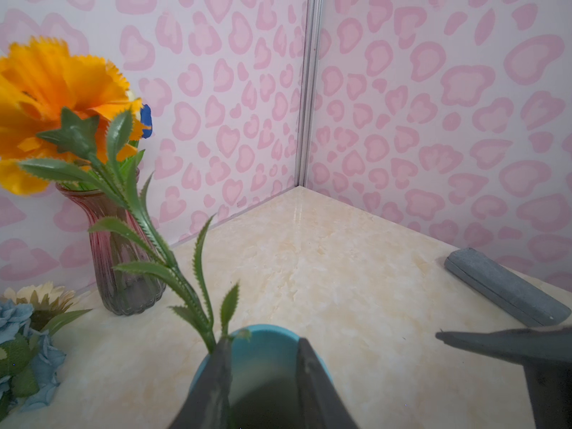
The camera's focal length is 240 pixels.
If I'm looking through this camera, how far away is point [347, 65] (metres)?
Approx. 0.67 metres

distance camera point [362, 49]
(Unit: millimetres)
Approx. 638 millimetres

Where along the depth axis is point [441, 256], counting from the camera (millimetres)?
Approx. 568 millimetres

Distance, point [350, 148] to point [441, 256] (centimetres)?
Approx. 36 centimetres

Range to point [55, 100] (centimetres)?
Approx. 9 centimetres

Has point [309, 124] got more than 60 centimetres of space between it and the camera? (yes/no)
Yes

